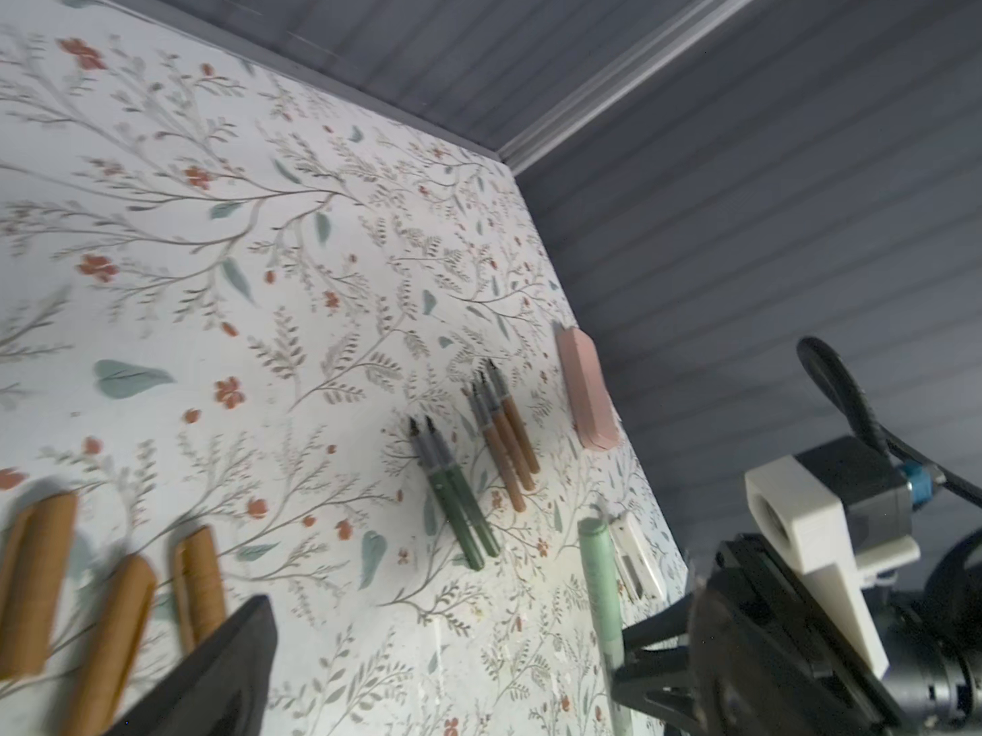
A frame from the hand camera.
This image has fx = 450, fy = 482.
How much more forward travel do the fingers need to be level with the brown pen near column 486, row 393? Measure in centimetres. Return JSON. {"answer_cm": 32.0}
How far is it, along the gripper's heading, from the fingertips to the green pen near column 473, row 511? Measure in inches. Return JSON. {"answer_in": 8.2}
